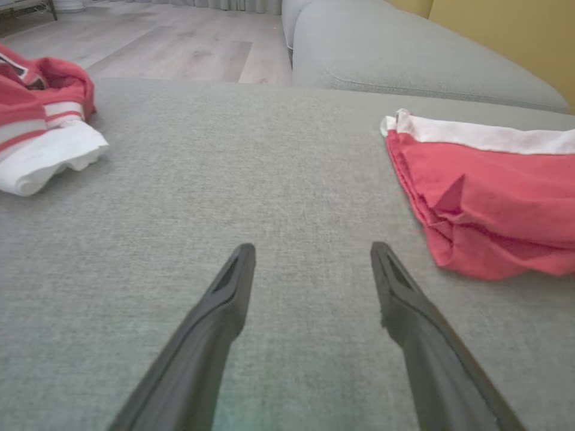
So which is further, the spot at 305,197 or the spot at 265,23?
Answer:
The spot at 265,23.
Distance of the spot at 401,59 from the lens? [mm]
Answer:
566 millimetres.
Along the viewing direction, how far away is the spot at 267,79? [mm]
Answer:
1522 millimetres.
Distance of the spot at 217,32 from the lens? [mm]
Answer:
2270 millimetres.
Tell me the distance from the viewpoint to the spot at 427,347. [mm]
Answer:
65 millimetres.
Tell me the distance from the viewpoint to the spot at 528,281. [mm]
Answer:
137 millimetres.
Tell me the distance between the spot at 528,281 and the spot at 401,59. [mm]
Answer:
558 millimetres.
